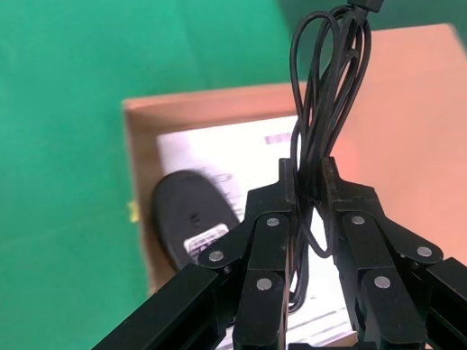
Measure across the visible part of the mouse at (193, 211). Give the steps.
True size ≈ 5.9 cm
Opposite edges: (157, 231), (223, 195)
Size in the image = √((223 − 157)² + (231 − 195)²) = 75 px
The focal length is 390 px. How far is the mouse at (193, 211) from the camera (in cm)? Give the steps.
Depth = focal length × true size / size in the image = 390 × 5.9 / 75 = 30.7 cm
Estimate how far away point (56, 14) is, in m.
0.35
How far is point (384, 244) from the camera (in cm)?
10.2
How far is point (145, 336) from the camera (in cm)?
7.5
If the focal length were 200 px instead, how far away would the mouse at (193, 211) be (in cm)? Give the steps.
Depth = focal length × true size / size in the image = 200 × 5.9 / 75 = 15.7 cm
